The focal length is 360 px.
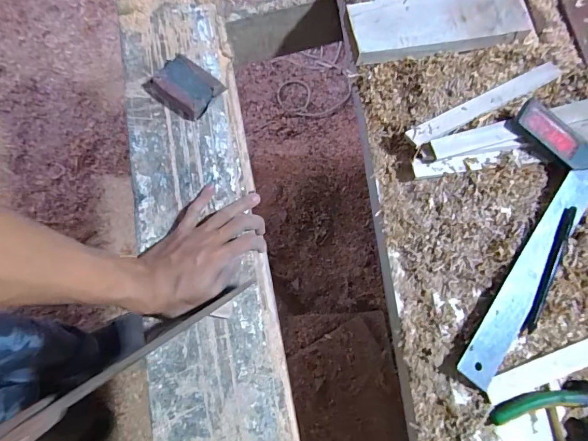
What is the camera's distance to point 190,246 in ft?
1.213

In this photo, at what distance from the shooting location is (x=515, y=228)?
1.332 ft

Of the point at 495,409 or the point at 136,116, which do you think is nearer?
the point at 495,409

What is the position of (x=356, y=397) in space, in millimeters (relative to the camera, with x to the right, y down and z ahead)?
(120, 340, 696)

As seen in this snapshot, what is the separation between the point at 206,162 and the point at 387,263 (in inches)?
9.60

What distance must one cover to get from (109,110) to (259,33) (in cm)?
74.4

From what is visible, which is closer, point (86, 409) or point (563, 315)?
point (563, 315)

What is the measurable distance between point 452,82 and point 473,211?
0.164 m

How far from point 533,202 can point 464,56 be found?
0.210 meters

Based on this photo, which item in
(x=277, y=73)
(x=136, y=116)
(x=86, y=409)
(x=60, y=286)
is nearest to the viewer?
(x=60, y=286)

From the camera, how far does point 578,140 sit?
0.421 m

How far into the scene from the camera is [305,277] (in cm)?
84.4

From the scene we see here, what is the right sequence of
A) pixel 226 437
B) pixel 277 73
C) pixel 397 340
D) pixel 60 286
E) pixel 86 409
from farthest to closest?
1. pixel 277 73
2. pixel 86 409
3. pixel 397 340
4. pixel 226 437
5. pixel 60 286

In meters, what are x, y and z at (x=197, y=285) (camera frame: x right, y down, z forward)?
(-0.095, 0.063, 0.354)

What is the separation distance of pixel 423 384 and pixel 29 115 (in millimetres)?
1295

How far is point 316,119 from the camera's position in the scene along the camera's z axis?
105.9cm

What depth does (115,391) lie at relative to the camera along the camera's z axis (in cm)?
88.7

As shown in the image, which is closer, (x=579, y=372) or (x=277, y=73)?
(x=579, y=372)

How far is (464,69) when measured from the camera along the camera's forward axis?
461 mm

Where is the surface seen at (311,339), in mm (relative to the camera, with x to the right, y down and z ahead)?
(37, 245, 745)

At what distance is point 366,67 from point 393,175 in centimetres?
14.6

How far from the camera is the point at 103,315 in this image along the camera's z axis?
967 mm

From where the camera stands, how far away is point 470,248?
0.403 metres
